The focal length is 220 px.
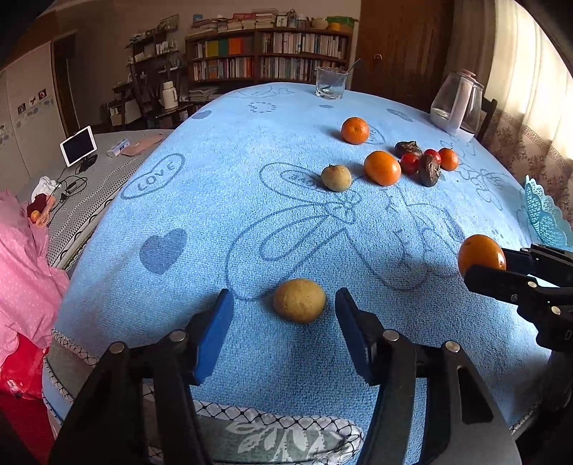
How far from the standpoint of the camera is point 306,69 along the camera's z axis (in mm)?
1528

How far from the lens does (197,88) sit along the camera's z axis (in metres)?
1.87

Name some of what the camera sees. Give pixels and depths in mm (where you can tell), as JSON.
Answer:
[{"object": "teal basket", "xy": [544, 215]}, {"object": "tan fruit", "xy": [301, 301], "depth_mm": 108}]

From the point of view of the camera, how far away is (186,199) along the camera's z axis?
0.565 ft

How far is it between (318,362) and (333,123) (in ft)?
1.09

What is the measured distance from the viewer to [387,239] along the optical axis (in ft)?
0.53

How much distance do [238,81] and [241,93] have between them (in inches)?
75.25

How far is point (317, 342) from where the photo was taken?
10.8 centimetres

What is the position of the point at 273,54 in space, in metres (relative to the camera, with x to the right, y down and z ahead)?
(-0.099, -1.615, 1.471)

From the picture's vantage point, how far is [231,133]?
26.2 centimetres

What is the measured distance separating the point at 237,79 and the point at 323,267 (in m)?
2.27

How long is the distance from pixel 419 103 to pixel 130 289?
2.33 m

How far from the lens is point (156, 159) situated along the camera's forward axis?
0.21 meters

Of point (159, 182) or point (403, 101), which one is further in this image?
point (403, 101)

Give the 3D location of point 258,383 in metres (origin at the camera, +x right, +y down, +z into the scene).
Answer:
(-0.013, 0.073, 0.090)

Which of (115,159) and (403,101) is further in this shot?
(403,101)

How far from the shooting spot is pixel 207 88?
1870 mm

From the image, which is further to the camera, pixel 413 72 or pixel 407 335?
pixel 413 72
